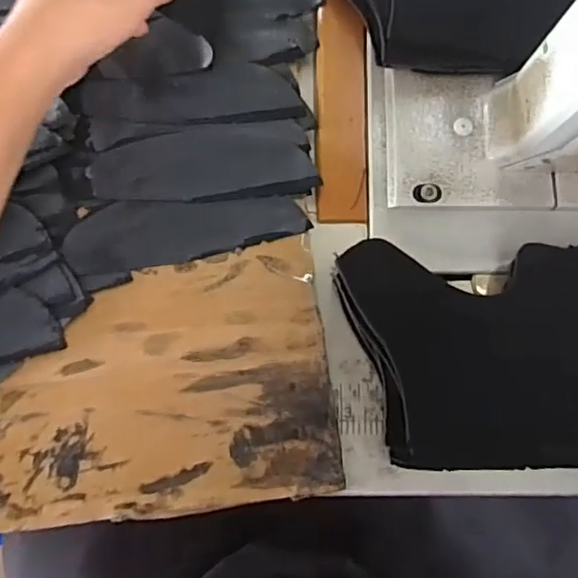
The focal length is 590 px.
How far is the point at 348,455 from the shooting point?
330 millimetres

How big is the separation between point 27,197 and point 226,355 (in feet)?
0.50

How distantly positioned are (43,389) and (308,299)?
0.15 m

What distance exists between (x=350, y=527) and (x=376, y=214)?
269mm

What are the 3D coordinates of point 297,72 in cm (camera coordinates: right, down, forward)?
(0.5, -14.7, 38.1)

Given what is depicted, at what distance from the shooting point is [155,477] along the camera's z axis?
32.7 cm

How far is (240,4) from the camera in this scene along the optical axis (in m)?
0.38

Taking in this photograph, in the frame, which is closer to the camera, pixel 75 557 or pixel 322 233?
pixel 322 233

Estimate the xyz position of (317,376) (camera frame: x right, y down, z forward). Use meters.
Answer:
(0.017, 0.045, 0.333)

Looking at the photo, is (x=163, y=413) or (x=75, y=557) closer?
(x=163, y=413)

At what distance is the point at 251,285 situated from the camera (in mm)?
347

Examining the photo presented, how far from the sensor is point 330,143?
36.6 centimetres

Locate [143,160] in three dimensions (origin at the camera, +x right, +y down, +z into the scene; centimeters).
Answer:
(-8.9, -8.1, 36.4)

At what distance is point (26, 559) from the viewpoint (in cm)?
49.7

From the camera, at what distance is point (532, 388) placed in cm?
32.8

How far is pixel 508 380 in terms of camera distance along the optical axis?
13.07 inches

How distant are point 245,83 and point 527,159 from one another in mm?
185

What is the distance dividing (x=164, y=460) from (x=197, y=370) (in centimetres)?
4.7

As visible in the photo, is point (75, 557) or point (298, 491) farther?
point (75, 557)

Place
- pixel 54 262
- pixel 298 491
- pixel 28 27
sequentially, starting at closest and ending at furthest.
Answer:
pixel 28 27, pixel 298 491, pixel 54 262

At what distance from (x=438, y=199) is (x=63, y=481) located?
25.2 centimetres

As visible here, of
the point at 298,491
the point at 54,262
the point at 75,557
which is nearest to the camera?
the point at 298,491

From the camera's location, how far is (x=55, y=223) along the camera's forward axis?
0.36 meters
